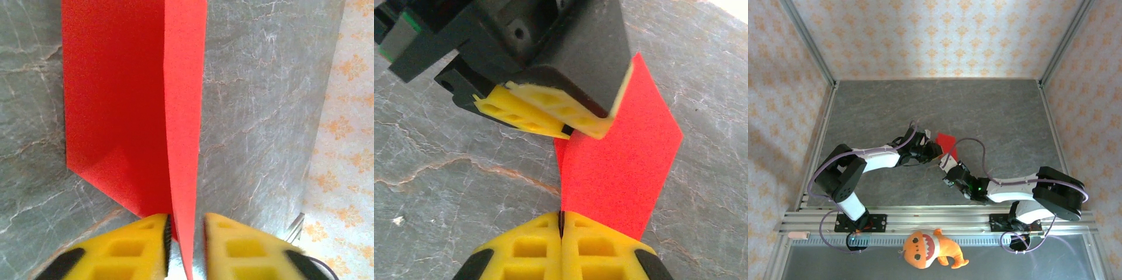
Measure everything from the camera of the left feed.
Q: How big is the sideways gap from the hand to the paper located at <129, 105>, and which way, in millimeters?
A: left: 23 millimeters
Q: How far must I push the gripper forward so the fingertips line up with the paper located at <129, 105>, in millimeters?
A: 17 millimeters
